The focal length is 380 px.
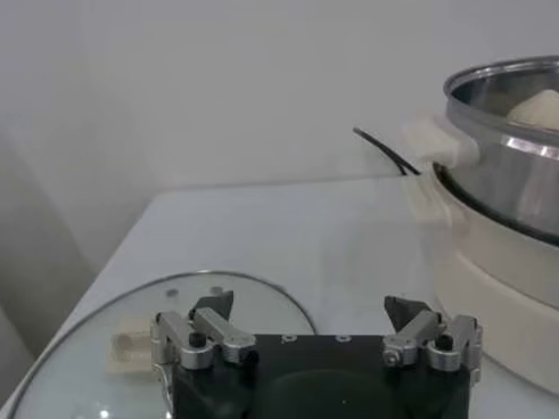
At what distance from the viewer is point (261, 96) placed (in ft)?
2.012

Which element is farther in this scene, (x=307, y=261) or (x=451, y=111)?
(x=307, y=261)

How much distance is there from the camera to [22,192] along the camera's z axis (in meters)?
0.717

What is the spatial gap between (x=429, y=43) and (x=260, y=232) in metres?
0.385

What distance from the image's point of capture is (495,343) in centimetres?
32.3

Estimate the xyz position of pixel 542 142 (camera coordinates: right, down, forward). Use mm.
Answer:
(170, -43, 235)

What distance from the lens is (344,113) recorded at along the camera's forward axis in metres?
0.622

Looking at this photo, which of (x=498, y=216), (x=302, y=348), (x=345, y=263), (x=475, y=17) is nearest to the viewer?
(x=302, y=348)

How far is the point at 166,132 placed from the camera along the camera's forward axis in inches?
25.55

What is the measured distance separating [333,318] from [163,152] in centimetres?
43.2

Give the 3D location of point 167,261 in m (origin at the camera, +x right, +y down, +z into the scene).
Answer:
(-0.151, 0.070, 0.512)

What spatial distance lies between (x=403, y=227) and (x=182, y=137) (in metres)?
0.395

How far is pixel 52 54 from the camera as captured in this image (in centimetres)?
59.3

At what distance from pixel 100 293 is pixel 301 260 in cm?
25.6

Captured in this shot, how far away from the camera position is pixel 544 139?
233mm

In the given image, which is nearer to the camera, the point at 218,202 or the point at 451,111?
the point at 451,111

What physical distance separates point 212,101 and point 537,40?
0.512 metres

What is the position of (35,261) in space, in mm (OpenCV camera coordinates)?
(-514, 109, 798)

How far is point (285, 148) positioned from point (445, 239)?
0.365m

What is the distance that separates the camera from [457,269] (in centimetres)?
34.6

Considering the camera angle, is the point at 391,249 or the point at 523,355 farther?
the point at 391,249

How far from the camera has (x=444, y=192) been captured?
32.5 cm

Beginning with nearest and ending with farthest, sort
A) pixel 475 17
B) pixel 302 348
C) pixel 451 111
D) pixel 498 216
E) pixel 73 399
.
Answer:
pixel 302 348 → pixel 498 216 → pixel 451 111 → pixel 73 399 → pixel 475 17
